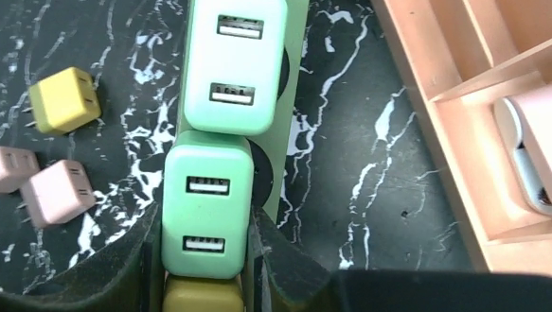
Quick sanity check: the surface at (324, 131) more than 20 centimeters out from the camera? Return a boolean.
true
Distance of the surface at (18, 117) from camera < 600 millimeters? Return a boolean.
true
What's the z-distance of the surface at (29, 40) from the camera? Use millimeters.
roughly 342 millimeters
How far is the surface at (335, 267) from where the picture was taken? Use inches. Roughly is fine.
roughly 11 inches
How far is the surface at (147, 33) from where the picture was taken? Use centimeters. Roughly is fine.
roughly 32 centimeters
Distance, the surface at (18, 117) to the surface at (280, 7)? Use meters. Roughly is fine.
roughly 0.32 meters
